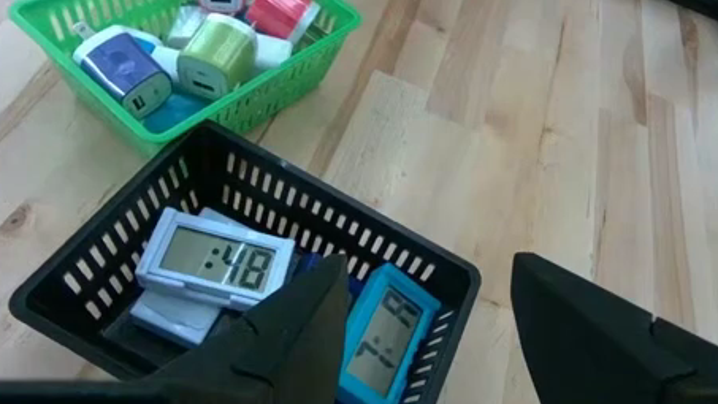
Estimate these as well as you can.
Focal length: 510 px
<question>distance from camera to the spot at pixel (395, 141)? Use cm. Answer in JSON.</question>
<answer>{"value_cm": 33.9}</answer>
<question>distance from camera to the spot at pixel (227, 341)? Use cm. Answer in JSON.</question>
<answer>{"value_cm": 6.9}</answer>
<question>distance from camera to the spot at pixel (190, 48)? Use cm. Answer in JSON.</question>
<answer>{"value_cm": 25.9}</answer>
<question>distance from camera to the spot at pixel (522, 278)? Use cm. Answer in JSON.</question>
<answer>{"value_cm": 9.9}</answer>
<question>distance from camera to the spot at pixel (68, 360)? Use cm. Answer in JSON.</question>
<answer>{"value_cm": 23.3}</answer>
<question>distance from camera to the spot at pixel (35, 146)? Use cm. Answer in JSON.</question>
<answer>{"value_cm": 28.3}</answer>
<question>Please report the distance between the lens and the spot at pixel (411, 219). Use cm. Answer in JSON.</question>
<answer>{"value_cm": 31.0}</answer>
